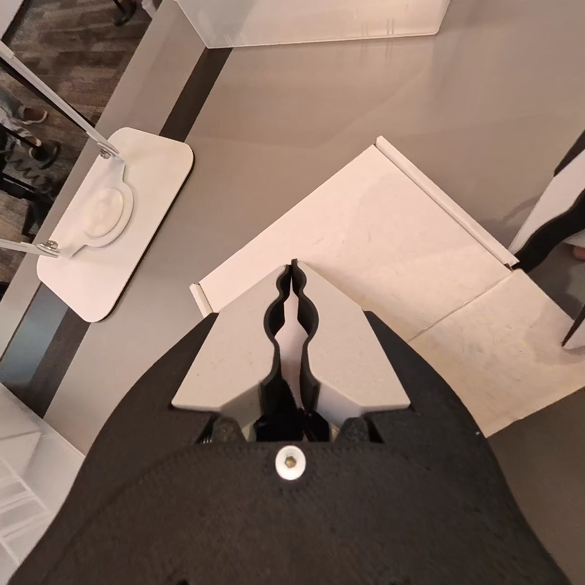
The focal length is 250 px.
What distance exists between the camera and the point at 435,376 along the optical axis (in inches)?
2.78

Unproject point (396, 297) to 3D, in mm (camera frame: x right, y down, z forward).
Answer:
(54, 3, 129)

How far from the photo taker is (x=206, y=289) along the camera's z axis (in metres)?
0.168

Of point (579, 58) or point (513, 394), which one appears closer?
point (513, 394)

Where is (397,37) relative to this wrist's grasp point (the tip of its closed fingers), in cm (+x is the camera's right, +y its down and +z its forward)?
(9.6, -21.8, 7.3)

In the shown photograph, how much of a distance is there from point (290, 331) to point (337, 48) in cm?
28.8

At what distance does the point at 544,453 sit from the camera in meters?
0.136

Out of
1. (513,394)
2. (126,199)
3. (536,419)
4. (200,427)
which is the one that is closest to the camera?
(200,427)

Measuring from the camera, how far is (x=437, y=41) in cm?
21.1

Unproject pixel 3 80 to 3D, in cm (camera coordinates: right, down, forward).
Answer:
(-294.2, -215.4, 249.8)

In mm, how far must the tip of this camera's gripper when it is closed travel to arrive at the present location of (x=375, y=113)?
172

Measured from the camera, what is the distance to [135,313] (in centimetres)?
25.4

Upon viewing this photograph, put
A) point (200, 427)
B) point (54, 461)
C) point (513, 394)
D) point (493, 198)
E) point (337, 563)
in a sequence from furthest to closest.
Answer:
point (54, 461)
point (493, 198)
point (513, 394)
point (200, 427)
point (337, 563)

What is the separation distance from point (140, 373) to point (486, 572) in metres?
0.267

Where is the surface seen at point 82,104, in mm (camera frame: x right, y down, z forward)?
(-1634, -1468, 1911)

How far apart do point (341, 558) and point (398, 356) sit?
0.051 metres

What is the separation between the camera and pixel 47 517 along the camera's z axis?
16.6 cm

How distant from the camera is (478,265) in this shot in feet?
0.394

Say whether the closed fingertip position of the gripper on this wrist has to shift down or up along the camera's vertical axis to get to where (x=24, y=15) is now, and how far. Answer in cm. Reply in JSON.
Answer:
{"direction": "up", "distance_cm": 307.4}

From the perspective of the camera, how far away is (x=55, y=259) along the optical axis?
0.310 metres

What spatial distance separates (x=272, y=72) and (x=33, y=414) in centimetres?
44.9

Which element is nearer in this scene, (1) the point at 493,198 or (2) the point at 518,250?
(2) the point at 518,250

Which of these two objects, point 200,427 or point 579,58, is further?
point 579,58

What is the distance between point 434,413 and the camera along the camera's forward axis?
0.062 m

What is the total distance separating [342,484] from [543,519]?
0.172m

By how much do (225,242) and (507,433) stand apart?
0.817 ft

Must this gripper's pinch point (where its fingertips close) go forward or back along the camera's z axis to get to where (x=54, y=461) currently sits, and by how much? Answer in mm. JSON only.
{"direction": "forward", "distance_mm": 63}
